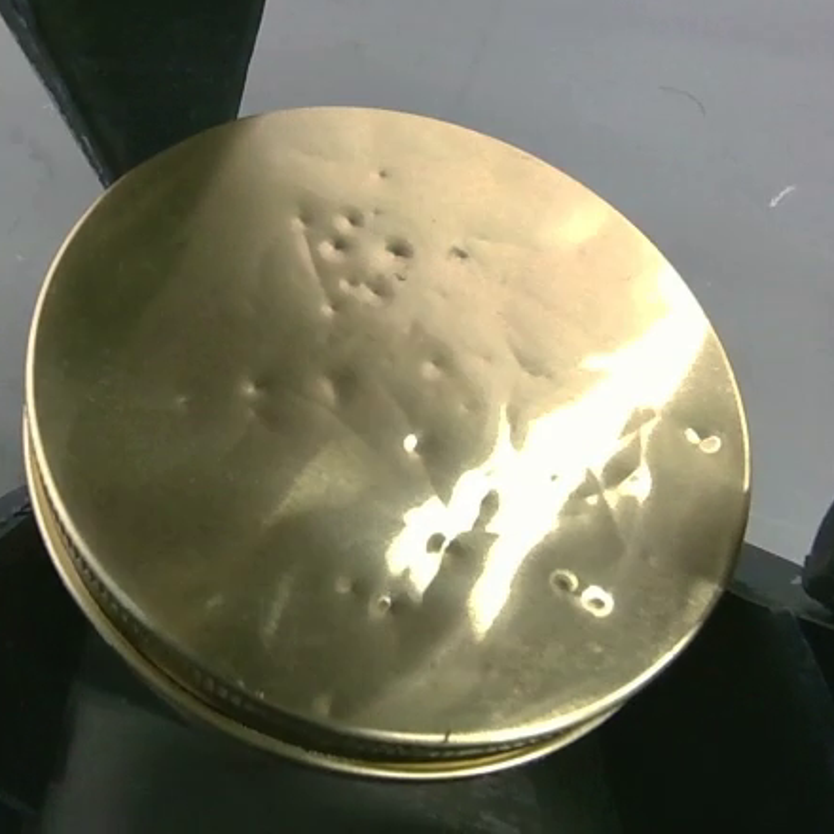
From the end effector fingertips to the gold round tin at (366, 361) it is 7.3cm.
